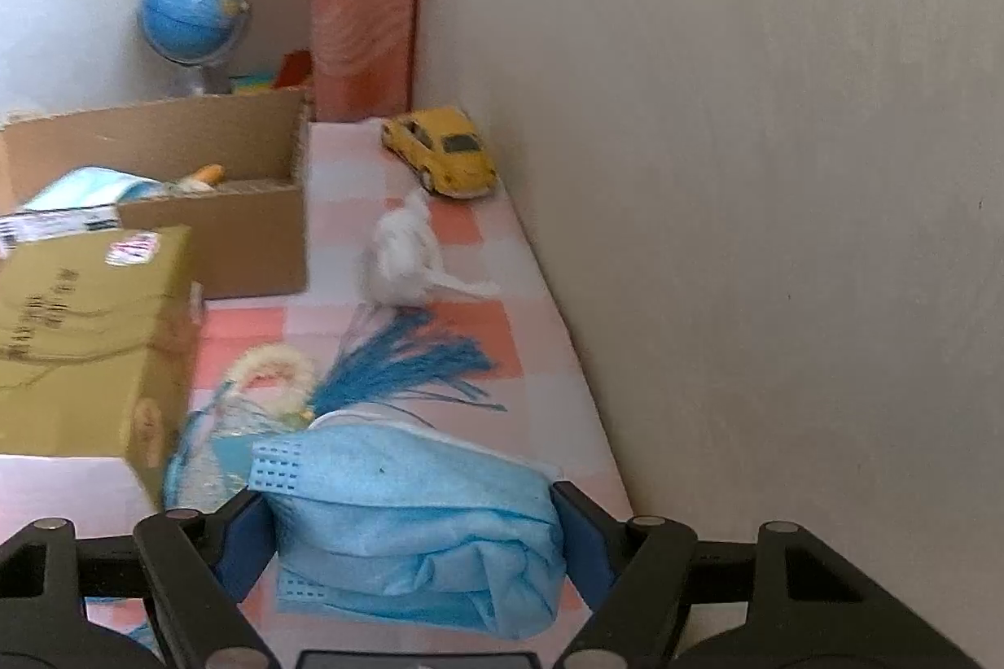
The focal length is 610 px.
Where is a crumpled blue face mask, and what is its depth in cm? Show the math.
Position in the image: (415, 523)
Endpoints: (269, 506), (562, 545)
Span in pixels = sqrt((562 - 269)^2 + (545 - 506)^2) = 296 px
Physical span: about 6.0 cm
Depth = focal length * physical span / span in pixels = 610 * 6.0 / 296 = 12.4 cm
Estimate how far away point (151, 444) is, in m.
0.185
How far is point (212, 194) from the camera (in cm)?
26.1
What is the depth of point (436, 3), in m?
0.642
